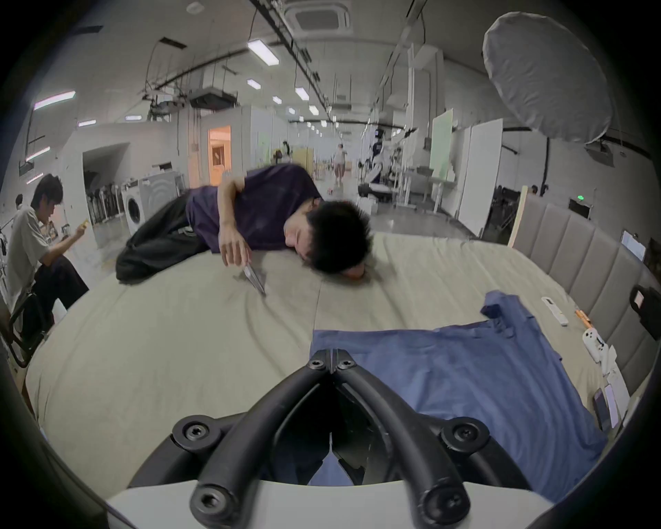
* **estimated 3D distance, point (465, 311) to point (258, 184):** 0.7 metres.
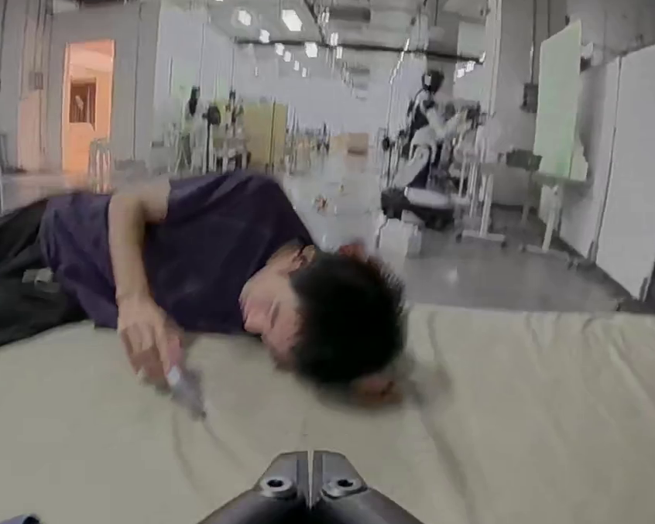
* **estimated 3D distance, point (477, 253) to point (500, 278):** 0.6 metres.
